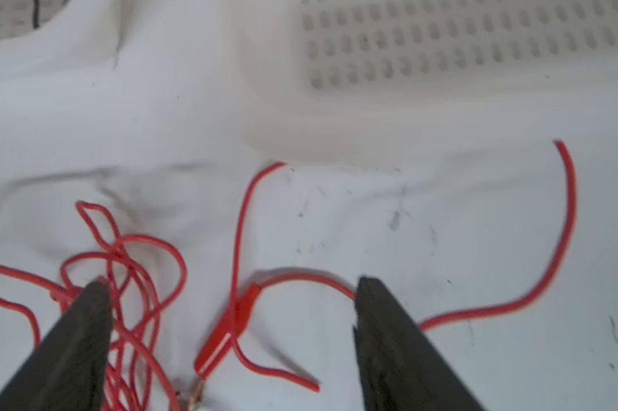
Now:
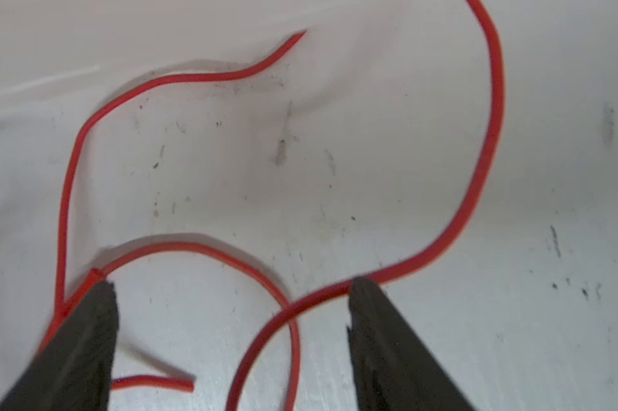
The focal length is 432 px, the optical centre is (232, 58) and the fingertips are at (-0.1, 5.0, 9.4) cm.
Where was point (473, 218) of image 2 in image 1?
[545, 296]
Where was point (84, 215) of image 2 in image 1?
[247, 242]
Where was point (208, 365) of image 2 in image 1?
[332, 374]
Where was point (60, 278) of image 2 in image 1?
[234, 286]
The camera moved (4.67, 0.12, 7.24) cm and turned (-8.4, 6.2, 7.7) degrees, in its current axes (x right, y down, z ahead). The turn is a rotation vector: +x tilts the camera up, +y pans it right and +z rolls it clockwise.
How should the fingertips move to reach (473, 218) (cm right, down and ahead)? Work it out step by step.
In image 1: (545, 296)
Lens distortion: small, but non-square pixels can throw off triangulation
Depth by eye ~ 15.1 cm
Right of the camera ~ 8.4 cm
Down from the camera ~ 5.2 cm
From the fingertips = (right, down, depth) - fingertips = (8.4, 5.2, 15.1) - (-0.1, 5.0, 9.4) = (8.5, 0.2, 5.7) cm
Between the fingers? no
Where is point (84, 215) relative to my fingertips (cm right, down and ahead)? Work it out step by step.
In image 1: (247, 242)
Lens distortion: small
Without the rotation = (247, 242) rotated by (8.4, -6.2, -7.7) degrees = (220, 171)
Disparity in x = 220 - 84 = 136 px
Pixels from centre = 220 - 232 = -12 px
Depth = (focal length * move right - pixels from centre * move ahead) / disparity = (432 * 4.67 - (-12) * 7.24) / 136 = (2017.44 - (-86.88)) / 136 = 2104.32 / 136 = 15.5 cm
Right of the camera ~ -5.3 cm
Down from the camera ~ 5.3 cm
From the fingertips = (right, down, depth) - fingertips = (-5.3, 5.3, 15.5) - (-0.1, 5.0, 9.4) = (-5.2, 0.3, 6.1) cm
Between the fingers? no
